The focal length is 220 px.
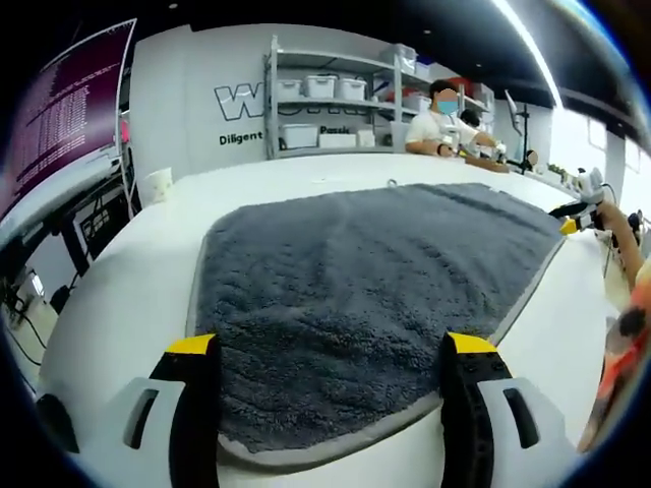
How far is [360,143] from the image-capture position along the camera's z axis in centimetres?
246.6

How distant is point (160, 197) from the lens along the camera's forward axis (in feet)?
1.407

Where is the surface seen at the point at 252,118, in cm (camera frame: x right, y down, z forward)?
(-90.4, -147.5, 210.9)

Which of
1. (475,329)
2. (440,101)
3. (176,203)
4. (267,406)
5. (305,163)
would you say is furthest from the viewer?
(440,101)

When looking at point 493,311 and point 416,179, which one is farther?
point 416,179

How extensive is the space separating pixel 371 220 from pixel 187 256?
0.220 meters

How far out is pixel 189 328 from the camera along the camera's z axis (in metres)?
0.117

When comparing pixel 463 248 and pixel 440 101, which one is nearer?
pixel 463 248

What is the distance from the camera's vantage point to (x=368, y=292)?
5.69 inches

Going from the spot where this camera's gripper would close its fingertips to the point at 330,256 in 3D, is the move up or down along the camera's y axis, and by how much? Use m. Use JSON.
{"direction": "up", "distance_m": 0.040}

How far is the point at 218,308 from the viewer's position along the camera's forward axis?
0.129 metres

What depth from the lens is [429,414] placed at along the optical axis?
2.80 inches

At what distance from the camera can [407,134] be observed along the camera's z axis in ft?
4.669

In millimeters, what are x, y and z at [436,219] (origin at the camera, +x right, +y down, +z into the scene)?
(144, -34, 265)

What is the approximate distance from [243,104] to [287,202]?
247.4 cm

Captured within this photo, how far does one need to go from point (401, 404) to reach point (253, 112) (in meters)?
2.739

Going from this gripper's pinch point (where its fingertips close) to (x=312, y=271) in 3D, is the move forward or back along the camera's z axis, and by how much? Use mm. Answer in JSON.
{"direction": "forward", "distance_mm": 42}

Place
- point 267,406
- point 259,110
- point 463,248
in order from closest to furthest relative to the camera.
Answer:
point 267,406 → point 463,248 → point 259,110

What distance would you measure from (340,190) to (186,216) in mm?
293

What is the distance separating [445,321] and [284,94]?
2.353 metres

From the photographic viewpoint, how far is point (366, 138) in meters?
2.462

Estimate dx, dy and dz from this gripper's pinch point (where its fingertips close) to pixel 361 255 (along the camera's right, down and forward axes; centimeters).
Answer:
(3.0, -4.0, 6.2)

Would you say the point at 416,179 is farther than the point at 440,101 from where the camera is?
No

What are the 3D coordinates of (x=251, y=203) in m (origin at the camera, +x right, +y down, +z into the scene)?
(-0.135, -0.070, 0.352)

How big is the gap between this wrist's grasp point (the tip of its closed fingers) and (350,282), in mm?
42

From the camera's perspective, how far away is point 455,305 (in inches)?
5.04

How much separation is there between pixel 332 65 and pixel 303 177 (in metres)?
2.448
